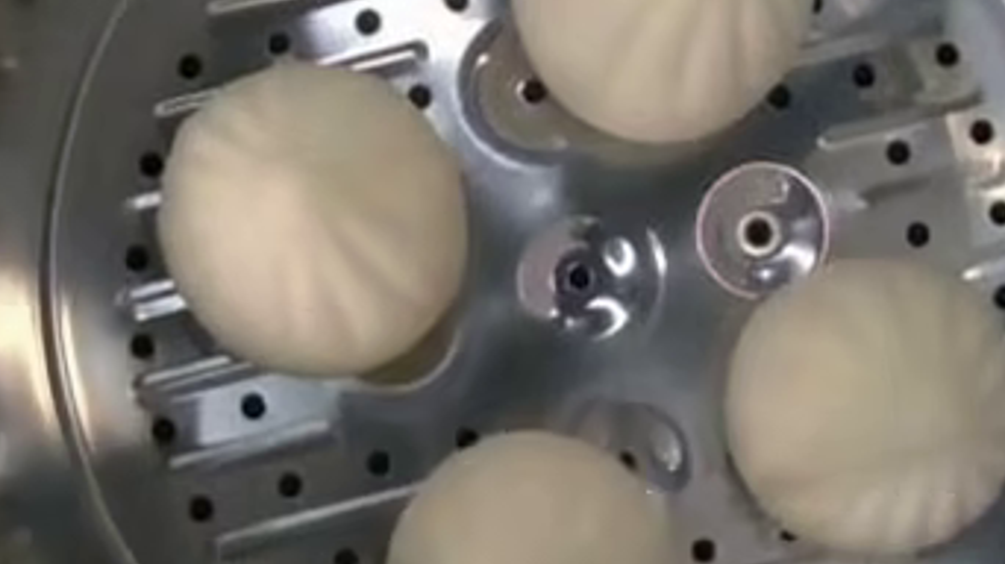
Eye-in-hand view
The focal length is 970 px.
1. How wide is the pale baozi seen at column 312, row 201 where the fingers would close on it? A rough figure will do. Tell me briefly.
About 71 mm.
